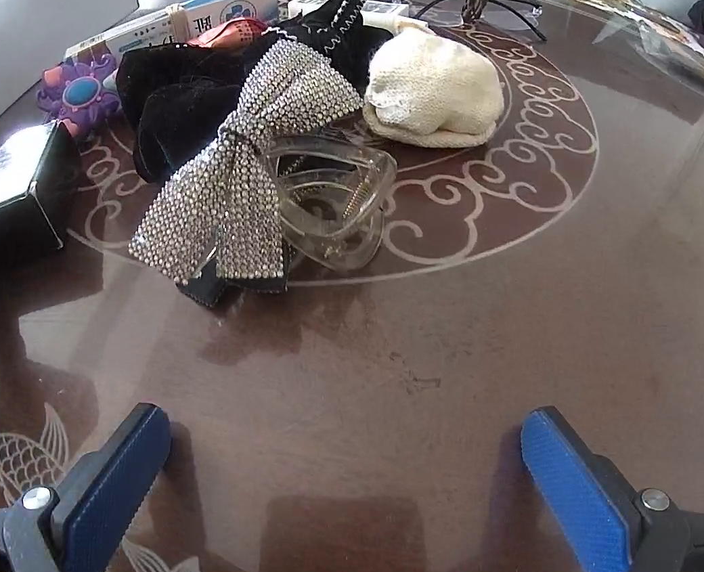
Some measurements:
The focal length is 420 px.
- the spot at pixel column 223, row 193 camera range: 10.6 cm
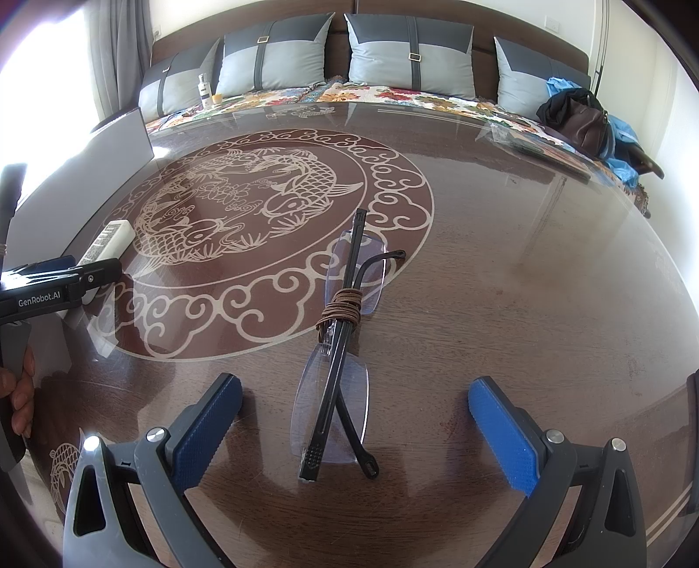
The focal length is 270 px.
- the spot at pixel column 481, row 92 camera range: 88.1 cm
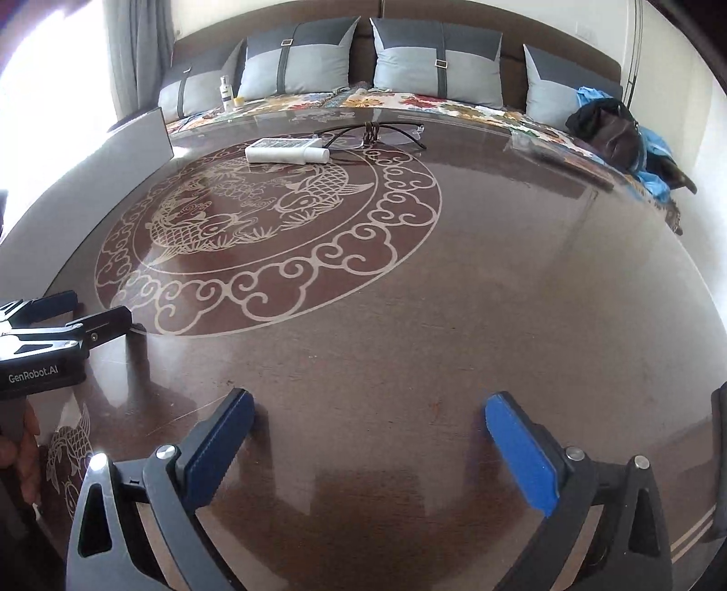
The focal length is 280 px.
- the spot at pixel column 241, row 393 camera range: 10.3 cm
